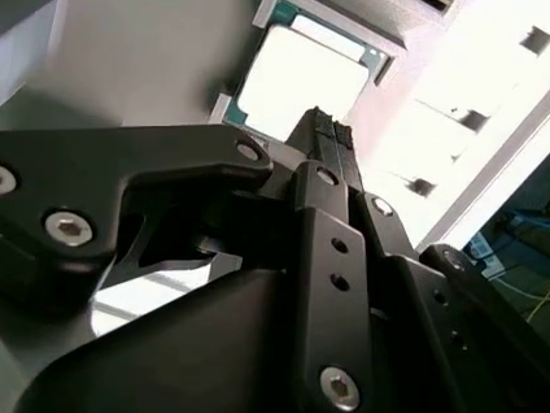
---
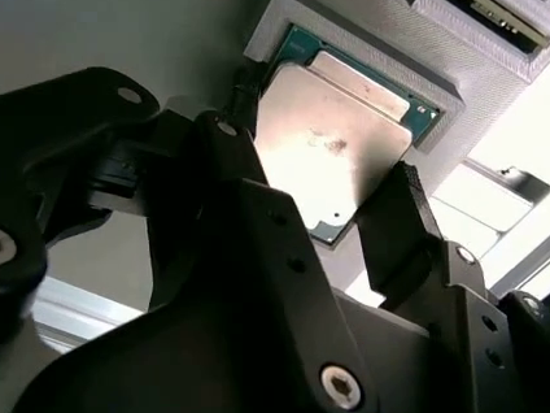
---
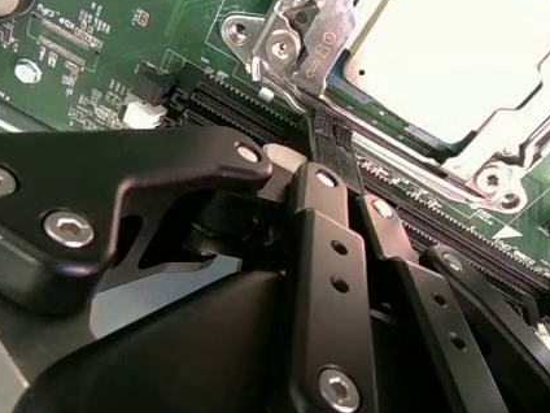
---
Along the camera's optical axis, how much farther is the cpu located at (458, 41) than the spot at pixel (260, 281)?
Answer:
Approx. 1.4 inches
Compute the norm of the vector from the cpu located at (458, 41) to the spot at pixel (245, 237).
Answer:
Approx. 2.8 inches
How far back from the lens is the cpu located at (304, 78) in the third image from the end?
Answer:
Approx. 7.9 inches
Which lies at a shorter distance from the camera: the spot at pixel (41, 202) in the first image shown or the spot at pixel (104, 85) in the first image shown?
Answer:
The spot at pixel (41, 202) in the first image shown
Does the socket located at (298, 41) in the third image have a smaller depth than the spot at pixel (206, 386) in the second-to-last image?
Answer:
No
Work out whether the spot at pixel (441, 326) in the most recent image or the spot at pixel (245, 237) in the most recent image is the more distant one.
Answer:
The spot at pixel (245, 237) in the most recent image
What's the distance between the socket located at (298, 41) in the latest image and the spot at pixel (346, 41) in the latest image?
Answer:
Approx. 0.5 inches
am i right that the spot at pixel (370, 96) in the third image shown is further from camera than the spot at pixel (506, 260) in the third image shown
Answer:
No
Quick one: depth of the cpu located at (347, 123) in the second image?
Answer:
Approx. 5.4 inches
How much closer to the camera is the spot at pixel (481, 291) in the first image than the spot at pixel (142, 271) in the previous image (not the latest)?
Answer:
2.9 inches
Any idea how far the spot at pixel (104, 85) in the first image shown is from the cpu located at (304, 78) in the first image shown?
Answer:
Approx. 3.4 inches
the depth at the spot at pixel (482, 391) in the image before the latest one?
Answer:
Approx. 3.3 inches
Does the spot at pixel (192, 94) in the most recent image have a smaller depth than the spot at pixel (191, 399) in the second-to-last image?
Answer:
No
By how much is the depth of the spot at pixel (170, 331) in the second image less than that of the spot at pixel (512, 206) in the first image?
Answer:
44.7 inches
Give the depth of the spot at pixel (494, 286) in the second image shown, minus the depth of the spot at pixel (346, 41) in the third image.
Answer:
2.6 inches
